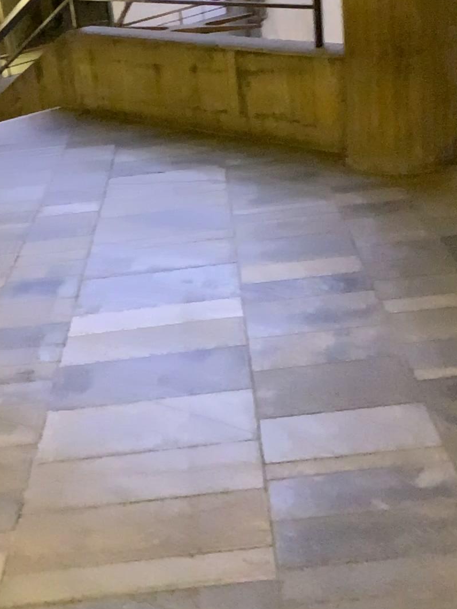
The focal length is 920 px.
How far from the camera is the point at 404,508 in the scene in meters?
2.11

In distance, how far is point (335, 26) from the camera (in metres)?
4.36

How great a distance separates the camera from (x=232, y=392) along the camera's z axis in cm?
263

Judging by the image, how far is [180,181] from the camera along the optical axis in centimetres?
440

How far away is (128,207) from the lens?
13.6 ft

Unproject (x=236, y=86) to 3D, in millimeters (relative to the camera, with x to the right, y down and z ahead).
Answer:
(43, -1166, 4853)

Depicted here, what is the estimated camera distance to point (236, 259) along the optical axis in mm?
3478

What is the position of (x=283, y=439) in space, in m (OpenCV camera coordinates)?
(0.14, 0.35, 2.40)

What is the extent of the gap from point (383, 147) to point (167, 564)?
8.66ft

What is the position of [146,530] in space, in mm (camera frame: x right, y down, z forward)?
(-189, 516, 2132)

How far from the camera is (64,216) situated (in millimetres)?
4121

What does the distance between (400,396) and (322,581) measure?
0.73 meters

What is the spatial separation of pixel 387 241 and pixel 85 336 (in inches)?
48.0

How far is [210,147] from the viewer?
487cm

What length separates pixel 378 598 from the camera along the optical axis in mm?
1876
